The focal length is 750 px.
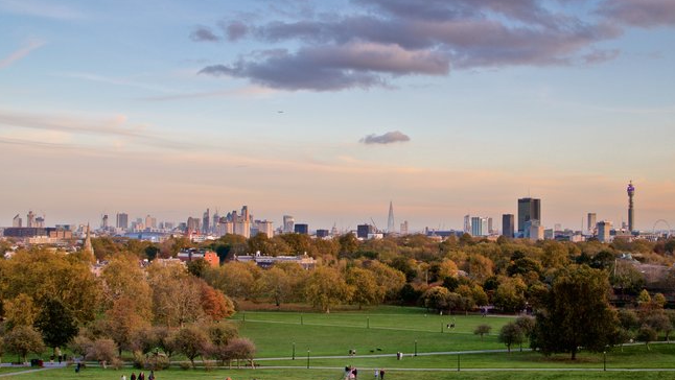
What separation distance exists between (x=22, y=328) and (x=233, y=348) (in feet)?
66.5

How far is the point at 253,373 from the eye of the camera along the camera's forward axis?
198 ft

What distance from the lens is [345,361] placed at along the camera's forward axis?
69414mm

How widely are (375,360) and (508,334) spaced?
15.0 meters

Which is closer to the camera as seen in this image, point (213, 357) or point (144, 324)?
point (213, 357)

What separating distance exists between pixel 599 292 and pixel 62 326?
5210 cm

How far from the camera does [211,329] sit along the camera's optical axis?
67.3 meters

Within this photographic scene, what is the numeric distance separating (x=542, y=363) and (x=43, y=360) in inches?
1824

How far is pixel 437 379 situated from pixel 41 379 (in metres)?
28.6

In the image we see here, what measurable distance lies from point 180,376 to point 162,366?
5.89 metres

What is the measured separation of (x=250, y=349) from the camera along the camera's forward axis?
64.3m

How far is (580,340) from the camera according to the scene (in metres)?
67.2

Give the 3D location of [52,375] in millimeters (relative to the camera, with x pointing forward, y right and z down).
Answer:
(59474, -21526, 14072)

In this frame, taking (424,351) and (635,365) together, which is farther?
(424,351)

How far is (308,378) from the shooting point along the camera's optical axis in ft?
186

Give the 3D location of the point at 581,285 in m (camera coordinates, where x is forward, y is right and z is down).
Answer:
(69.24, 22.99, 9.03)

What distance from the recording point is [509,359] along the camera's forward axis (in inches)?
2705

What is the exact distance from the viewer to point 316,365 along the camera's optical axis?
2594 inches

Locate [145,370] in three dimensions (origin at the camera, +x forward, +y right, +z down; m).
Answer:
(63.32, -15.56, 14.72)

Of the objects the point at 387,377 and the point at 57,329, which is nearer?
the point at 387,377

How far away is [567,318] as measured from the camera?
67.9m
